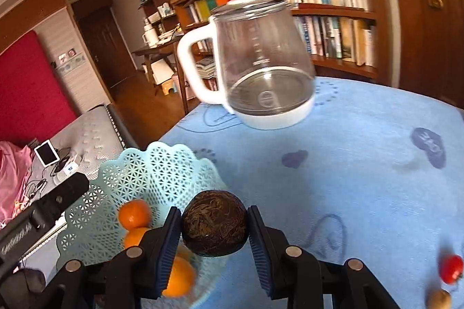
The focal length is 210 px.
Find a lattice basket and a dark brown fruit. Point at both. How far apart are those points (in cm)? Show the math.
Lattice basket: at (147, 172), depth ≈ 26.4 cm
Dark brown fruit: at (214, 228), depth ≈ 10.5 cm
Offset in the image plane ≈ 8.8 cm
Depth offset = 26.4 - 10.5 = 15.9 cm
Distance = √(offset in the image plane² + depth offset²) = √(8.8² + 15.9²) = 18.2 cm
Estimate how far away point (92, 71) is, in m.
2.94
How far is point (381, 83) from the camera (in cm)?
66.3
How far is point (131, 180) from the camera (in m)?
0.27
